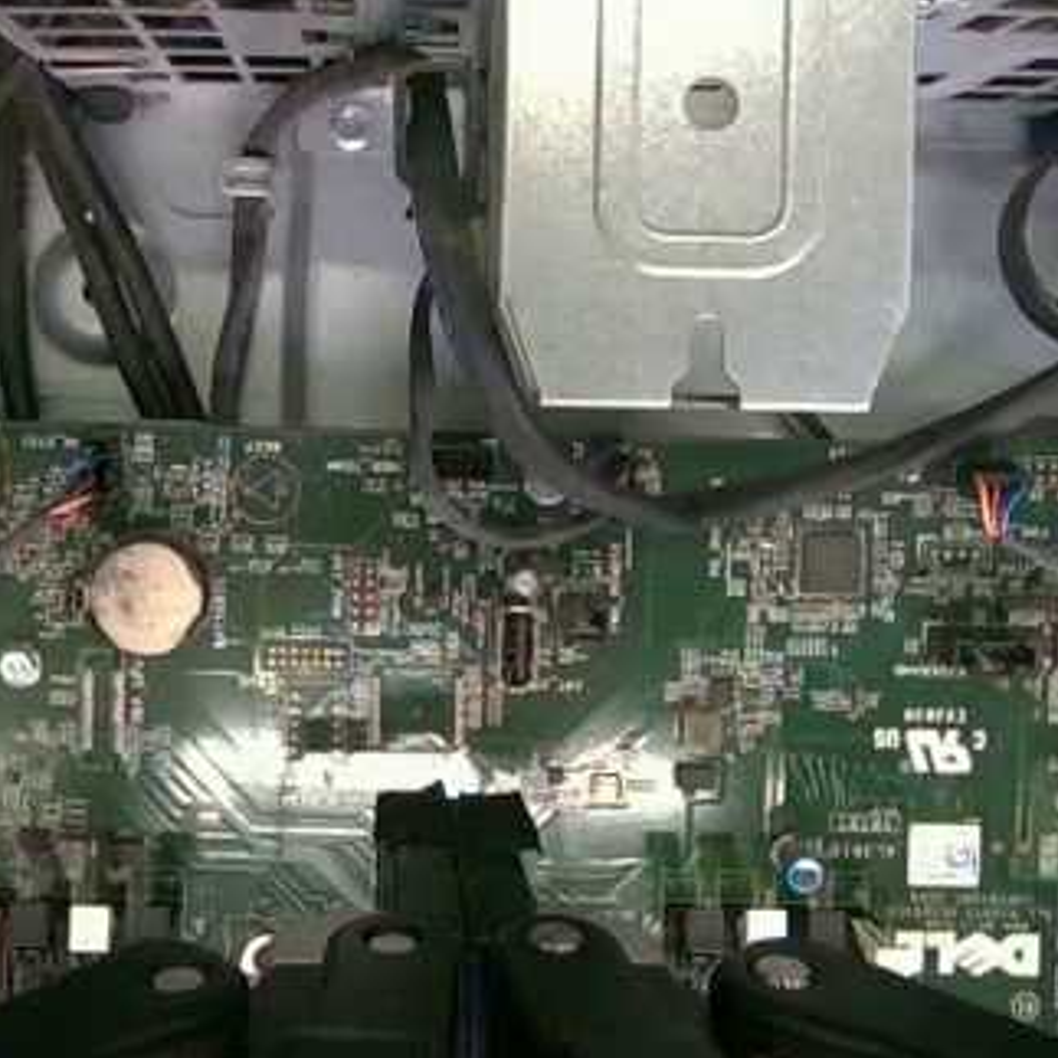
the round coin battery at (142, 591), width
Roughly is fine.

approximately 2 centimeters

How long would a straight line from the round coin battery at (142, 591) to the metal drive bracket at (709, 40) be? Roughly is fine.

approximately 14 centimeters

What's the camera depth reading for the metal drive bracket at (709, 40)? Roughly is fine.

approximately 15 centimeters

